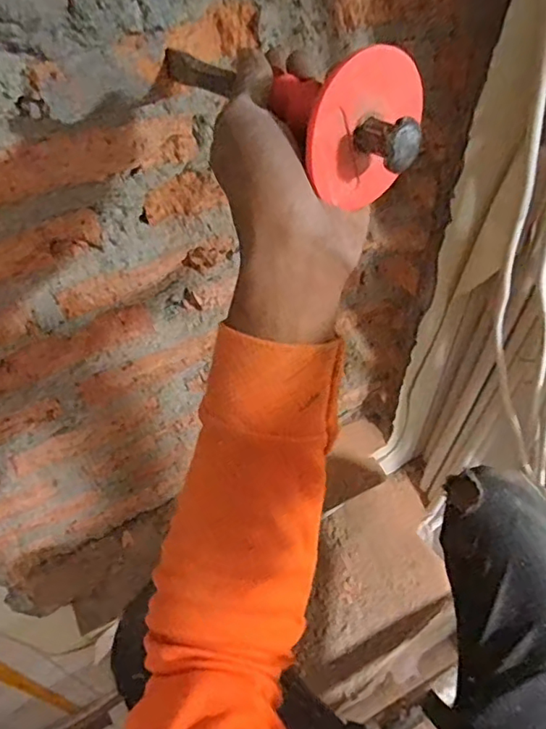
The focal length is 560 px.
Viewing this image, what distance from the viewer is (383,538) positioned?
1095mm

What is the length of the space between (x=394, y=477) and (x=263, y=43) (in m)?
0.856

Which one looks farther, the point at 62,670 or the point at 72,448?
the point at 62,670

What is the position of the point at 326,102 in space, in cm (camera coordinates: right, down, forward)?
(2.5, -12.2, 26.1)

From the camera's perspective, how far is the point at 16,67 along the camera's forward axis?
36.0cm

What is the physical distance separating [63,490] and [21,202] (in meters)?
0.423

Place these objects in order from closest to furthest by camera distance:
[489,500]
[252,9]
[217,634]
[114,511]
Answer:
[217,634]
[252,9]
[489,500]
[114,511]

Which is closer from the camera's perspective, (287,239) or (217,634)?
(287,239)

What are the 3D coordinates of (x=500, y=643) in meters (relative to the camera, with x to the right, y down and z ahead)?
(0.234, 0.287, 0.578)

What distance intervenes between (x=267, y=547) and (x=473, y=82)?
469 mm

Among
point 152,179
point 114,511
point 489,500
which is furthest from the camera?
point 114,511

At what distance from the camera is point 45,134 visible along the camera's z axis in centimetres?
43.8

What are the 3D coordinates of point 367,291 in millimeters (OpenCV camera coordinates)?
(133, -102, 789)

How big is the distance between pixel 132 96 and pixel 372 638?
961 millimetres

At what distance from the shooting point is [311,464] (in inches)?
12.62

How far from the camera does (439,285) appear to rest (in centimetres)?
72.1

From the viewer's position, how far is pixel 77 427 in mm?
690

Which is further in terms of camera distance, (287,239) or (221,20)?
(221,20)

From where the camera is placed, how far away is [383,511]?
3.627 feet

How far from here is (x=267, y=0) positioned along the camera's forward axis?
440 millimetres

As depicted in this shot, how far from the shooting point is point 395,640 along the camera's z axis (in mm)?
1030

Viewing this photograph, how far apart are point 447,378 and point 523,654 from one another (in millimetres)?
445

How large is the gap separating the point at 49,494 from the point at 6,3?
1.927 ft
